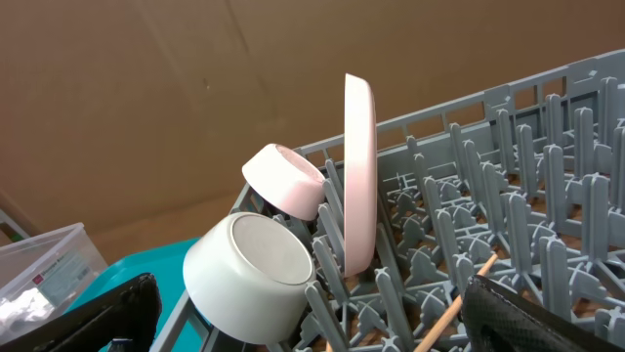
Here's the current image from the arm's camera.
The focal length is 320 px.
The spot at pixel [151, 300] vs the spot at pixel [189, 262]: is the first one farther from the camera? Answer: Nope
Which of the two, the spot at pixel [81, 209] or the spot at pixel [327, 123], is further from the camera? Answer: The spot at pixel [81, 209]
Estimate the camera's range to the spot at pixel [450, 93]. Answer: 54.5 centimeters
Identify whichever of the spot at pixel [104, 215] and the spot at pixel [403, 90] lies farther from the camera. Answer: The spot at pixel [104, 215]
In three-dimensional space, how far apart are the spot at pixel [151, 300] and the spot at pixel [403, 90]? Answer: 53.9 centimeters
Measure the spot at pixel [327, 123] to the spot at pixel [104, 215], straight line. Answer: 61.4 centimeters
